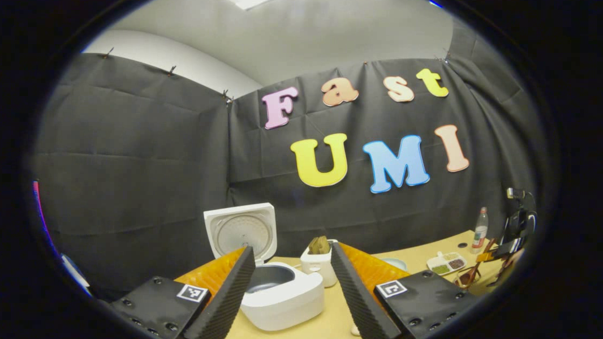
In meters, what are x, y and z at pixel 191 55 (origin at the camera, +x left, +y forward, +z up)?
(1.462, 1.489, 1.802)

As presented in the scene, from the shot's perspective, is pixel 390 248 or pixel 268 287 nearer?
pixel 268 287

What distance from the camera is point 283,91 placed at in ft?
3.98

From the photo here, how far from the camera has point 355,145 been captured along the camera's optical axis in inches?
37.47

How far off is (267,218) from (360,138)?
0.71m

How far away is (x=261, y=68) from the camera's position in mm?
2462

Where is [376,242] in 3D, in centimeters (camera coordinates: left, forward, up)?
(-42.7, 81.9, -45.9)

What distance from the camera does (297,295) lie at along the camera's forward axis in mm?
291

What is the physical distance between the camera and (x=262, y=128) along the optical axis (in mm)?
1221

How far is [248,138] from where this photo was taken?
1.25m

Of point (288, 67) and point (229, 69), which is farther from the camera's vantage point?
point (288, 67)

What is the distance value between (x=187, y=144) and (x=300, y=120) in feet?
2.58

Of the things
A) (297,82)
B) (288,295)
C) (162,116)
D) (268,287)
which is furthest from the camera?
(297,82)

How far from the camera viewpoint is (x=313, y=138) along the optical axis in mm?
1056

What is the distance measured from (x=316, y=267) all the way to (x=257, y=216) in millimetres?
314

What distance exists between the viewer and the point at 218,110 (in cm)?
128.6

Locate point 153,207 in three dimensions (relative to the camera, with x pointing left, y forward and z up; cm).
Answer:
(77.7, 64.3, -23.1)

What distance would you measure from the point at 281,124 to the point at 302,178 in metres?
0.47

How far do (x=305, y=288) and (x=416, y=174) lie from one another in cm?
82.5

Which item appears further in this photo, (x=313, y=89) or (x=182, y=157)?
(x=313, y=89)

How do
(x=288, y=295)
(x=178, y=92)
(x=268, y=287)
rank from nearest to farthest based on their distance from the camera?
1. (x=288, y=295)
2. (x=268, y=287)
3. (x=178, y=92)

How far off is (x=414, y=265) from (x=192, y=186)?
1.31m

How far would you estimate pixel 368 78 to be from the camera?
96.5 centimetres
